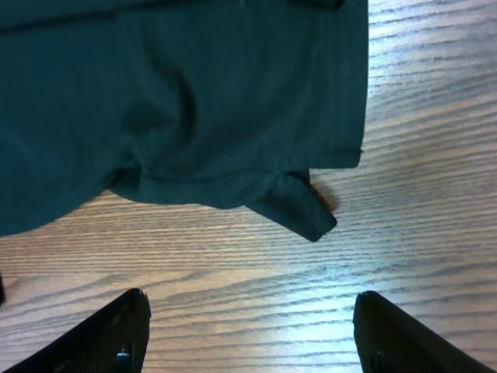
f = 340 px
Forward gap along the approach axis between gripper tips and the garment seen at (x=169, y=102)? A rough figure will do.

13 cm

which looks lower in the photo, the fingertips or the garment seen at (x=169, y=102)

the fingertips

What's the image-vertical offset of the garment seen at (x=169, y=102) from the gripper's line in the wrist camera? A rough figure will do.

up: 3 cm

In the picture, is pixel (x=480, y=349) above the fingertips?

no

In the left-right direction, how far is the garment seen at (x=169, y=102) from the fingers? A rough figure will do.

left: 5 cm

